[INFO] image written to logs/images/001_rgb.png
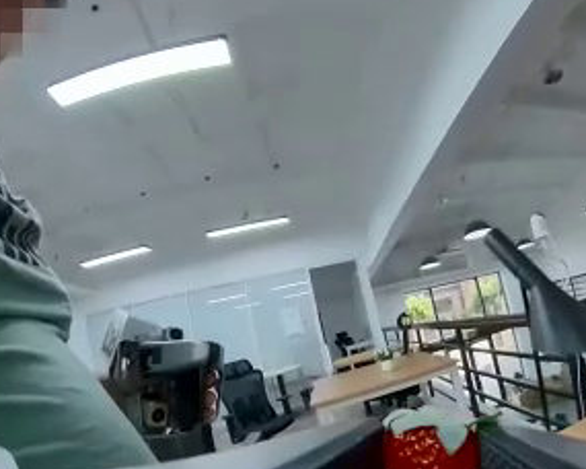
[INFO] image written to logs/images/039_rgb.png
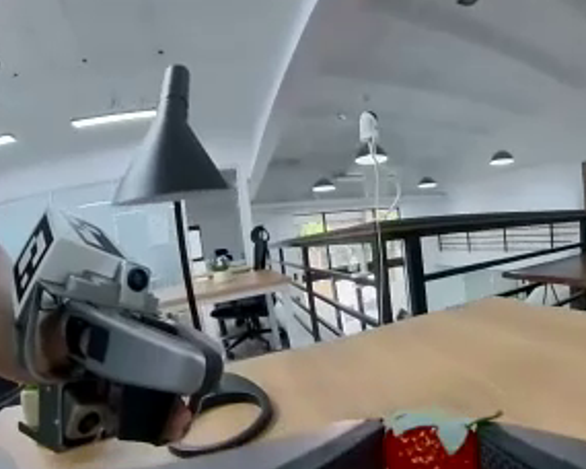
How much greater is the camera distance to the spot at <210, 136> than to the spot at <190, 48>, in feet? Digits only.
4.1
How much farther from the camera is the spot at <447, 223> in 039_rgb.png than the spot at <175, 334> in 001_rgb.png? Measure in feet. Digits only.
2.3
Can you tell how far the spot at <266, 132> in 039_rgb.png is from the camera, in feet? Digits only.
11.3
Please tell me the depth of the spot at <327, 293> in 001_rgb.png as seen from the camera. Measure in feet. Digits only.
19.5
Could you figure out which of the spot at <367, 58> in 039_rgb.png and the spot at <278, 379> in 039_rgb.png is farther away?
spot at <367, 58> in 039_rgb.png
